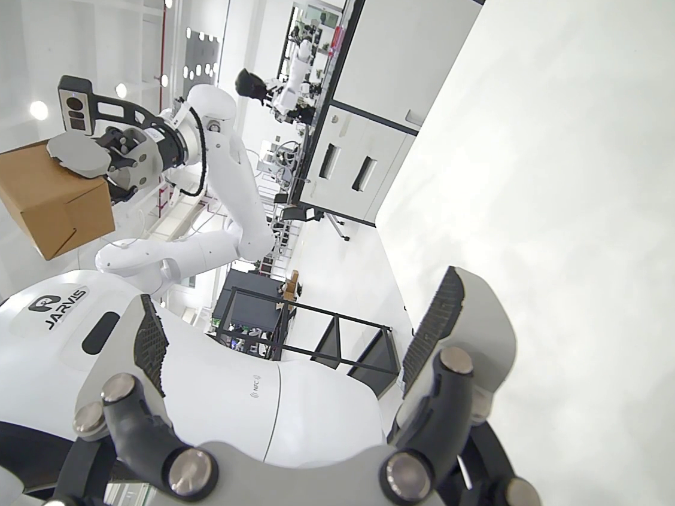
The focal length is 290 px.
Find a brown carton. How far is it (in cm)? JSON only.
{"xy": [60, 209], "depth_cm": 27.3}
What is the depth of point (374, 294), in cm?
250.7
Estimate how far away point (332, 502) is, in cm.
5.6
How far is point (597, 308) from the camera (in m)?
0.23
